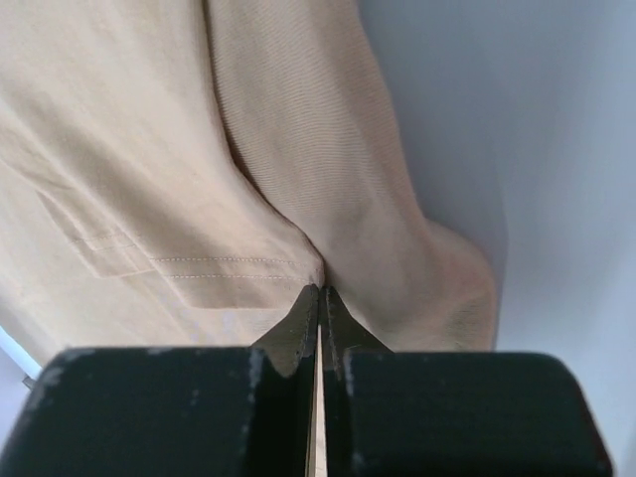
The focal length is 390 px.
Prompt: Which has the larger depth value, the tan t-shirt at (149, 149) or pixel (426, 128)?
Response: the tan t-shirt at (149, 149)

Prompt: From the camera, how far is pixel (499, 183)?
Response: ~10.0 centimetres

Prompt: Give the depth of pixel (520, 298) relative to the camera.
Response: ~12.0 centimetres

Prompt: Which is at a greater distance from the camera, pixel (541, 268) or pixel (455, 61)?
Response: pixel (541, 268)

